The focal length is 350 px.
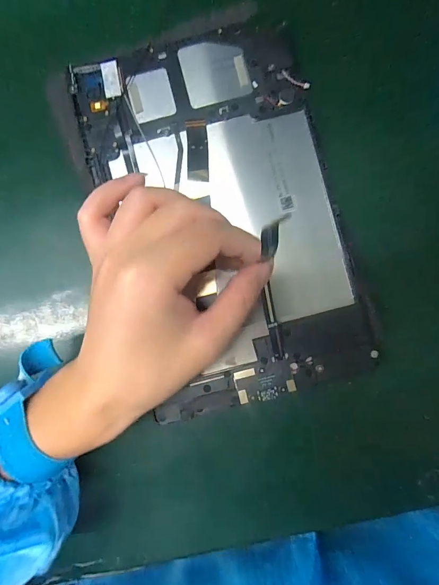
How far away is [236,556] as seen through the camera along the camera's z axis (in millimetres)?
242

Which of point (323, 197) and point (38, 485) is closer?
point (38, 485)

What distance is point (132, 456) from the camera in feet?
0.805

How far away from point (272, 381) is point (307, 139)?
15.8 centimetres

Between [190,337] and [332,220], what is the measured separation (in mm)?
125

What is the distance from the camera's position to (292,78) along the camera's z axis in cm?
22.7

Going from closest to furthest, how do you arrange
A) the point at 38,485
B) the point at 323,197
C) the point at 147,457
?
the point at 38,485, the point at 323,197, the point at 147,457

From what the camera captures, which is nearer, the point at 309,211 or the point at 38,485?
the point at 38,485

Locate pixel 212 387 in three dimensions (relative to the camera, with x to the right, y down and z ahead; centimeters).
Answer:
(-0.5, 6.1, 22.5)

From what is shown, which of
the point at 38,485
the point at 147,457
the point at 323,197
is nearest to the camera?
the point at 38,485

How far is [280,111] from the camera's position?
0.226m

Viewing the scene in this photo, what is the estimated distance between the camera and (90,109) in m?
0.229

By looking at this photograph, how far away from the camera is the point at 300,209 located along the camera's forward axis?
22.7 cm

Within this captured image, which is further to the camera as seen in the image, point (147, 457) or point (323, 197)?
point (147, 457)

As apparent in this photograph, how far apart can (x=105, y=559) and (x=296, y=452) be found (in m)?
0.152

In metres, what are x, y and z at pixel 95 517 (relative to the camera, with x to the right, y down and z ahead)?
(-0.086, 0.156, 0.241)

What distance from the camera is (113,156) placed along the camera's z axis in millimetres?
230

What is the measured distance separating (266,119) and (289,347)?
150mm

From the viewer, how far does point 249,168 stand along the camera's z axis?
0.230 m

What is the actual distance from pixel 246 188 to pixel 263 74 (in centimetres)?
7.5

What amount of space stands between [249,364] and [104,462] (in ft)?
0.408

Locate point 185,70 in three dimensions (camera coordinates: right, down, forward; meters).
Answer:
(-0.023, -0.147, 0.231)

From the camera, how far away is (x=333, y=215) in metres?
0.225
